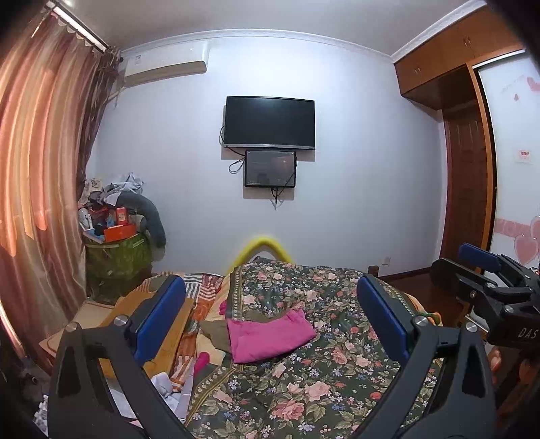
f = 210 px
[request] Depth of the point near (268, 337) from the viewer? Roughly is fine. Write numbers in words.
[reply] Fifty-four centimetres
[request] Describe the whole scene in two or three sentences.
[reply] A room with pale walls has a bed covered in a dark floral spread, with a folded pink cloth lying on it. Two dark screens hang on the far wall, with long curtains on the left and wooden cabinets on the right. Black and blue gripper fingers reach in from the bottom of the picture, and a pile of belongings sits in the left corner.
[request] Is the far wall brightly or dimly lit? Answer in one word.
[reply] Brightly
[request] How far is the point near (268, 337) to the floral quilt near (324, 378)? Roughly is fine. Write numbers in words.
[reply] Twenty-three centimetres
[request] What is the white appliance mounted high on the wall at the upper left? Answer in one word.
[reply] Airconditioner
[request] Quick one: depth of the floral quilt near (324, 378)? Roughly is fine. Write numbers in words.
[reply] Thirty-five centimetres
